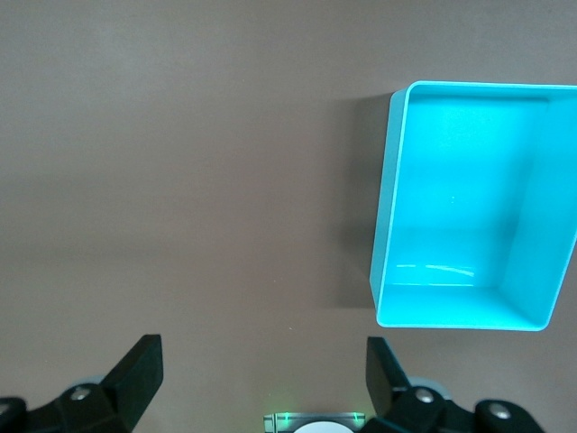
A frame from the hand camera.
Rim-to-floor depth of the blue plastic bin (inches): 4
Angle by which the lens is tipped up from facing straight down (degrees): 19
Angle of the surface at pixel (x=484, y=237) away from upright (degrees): 89
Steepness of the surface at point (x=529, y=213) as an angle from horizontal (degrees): 87
